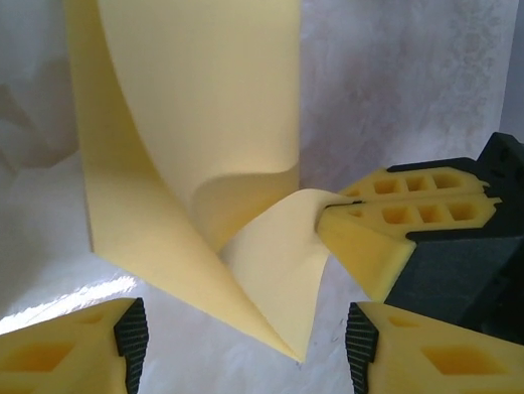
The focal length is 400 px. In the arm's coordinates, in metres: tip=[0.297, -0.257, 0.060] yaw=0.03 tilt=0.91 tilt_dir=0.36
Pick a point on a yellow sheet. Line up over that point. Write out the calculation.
Yellow sheet: at (184, 20)
Going straight down, the gripper lands at: (134, 267)
Offset right in the image ≈ 0.021 m
Offset up in the image ≈ 0.074 m
Image right, in the arm's axes = (cos(yaw), sin(yaw)) = (cos(0.03), sin(0.03)) = (1.000, 0.030)
Image up, in the arm's axes = (-sin(yaw), cos(yaw)) = (-0.030, 1.000)
Move = offset right * image right + offset up * image up = 0.021 * (1.000, 0.030) + 0.074 * (-0.030, 1.000) = (0.019, 0.075) m
Target = tip + move = (0.297, -0.257) + (0.019, 0.075) = (0.316, -0.182) m
Length of the move = sqrt(0.019^2 + 0.075^2) = 0.077 m
Lined up already (within 0.02 m)? 0.077 >= 0.02, so no
